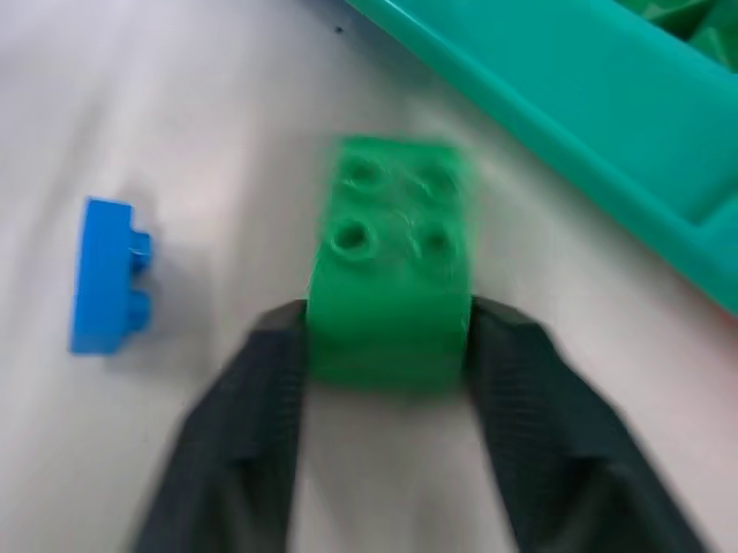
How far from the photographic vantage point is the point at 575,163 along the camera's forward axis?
9.1 centimetres

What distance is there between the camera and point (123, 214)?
0.102 m

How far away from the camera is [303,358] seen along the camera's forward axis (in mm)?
83

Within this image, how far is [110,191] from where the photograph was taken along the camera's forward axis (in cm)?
11.6

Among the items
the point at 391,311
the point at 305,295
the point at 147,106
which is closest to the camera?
the point at 391,311

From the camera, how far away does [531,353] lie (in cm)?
7.0

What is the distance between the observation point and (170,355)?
98mm

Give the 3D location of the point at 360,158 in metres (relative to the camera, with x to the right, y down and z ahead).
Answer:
(-0.001, -0.024, 0.094)

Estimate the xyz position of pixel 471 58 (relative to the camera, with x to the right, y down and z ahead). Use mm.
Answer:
(23, -46, 97)

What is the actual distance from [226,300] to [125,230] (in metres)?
0.027

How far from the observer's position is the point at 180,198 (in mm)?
115

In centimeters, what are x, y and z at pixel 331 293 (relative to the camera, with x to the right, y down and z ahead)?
(-0.6, 0.3, 8.4)

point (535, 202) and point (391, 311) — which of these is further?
point (535, 202)

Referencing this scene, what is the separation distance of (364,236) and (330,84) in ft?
0.199

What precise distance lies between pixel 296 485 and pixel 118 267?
0.191ft

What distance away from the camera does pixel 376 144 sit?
3.75 inches

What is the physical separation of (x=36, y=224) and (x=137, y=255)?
0.031 meters

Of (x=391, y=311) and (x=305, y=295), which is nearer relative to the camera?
(x=391, y=311)

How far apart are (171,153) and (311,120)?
39 mm

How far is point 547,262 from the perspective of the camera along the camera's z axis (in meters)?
0.102

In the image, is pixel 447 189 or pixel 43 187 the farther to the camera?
pixel 43 187

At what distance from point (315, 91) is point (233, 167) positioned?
3.2 centimetres

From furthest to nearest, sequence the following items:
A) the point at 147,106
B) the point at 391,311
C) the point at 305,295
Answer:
the point at 147,106
the point at 305,295
the point at 391,311
